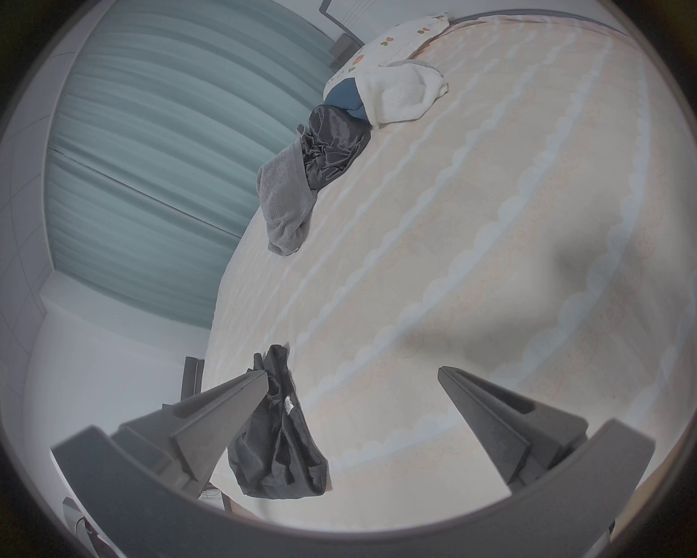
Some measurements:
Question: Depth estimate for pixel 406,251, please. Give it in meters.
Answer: Around 0.167 meters.

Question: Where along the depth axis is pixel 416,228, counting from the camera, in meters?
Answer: That's 0.166 meters.

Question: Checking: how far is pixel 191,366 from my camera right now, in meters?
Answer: 1.800 meters.

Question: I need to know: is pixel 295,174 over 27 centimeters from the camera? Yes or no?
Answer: yes

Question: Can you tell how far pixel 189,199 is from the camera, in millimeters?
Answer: Somewhere near 1149 millimeters.

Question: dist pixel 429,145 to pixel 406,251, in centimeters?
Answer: I'd say 13.9 centimeters.

